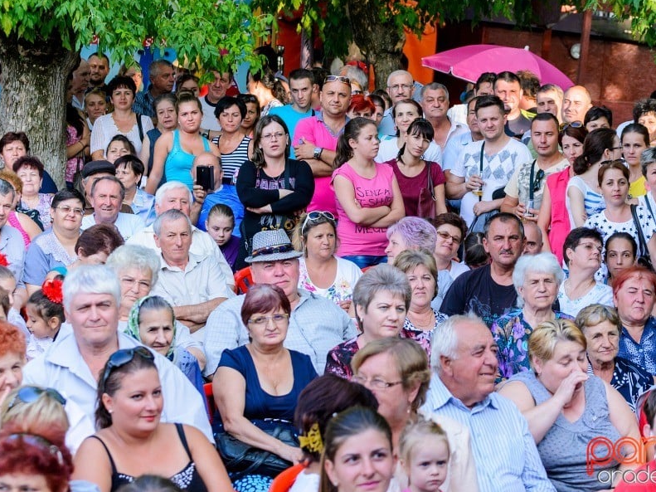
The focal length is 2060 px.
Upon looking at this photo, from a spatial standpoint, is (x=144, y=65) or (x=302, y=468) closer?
(x=302, y=468)

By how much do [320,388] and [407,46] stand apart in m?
23.5

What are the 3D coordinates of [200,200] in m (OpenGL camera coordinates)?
(-0.98, 0.35, -15.80)

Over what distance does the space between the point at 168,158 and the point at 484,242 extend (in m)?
3.94

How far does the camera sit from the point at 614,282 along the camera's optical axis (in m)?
12.1

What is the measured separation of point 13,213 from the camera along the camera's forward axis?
14.4 meters

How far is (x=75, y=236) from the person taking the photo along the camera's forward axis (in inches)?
540

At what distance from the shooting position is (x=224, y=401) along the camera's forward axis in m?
10.1

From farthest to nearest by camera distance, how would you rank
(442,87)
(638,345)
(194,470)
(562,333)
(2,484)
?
(442,87)
(638,345)
(562,333)
(194,470)
(2,484)

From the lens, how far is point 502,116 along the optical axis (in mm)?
15983

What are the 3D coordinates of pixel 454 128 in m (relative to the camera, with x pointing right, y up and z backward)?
(1.09, 1.01, -17.72)

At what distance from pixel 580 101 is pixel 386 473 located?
11.1m

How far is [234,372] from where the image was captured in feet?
33.4

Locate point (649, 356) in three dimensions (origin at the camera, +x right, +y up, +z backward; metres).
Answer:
(1.85, -0.63, -11.84)

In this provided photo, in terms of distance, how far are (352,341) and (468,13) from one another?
1956 centimetres

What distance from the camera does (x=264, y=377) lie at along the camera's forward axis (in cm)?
1029

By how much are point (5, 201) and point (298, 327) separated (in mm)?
2754

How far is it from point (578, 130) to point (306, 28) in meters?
7.44

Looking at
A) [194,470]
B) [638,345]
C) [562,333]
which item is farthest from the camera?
[638,345]

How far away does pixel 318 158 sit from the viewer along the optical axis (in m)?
16.2

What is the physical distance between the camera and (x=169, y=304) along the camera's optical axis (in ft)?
34.0

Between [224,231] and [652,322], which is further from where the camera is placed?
[224,231]

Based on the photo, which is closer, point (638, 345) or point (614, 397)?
point (614, 397)
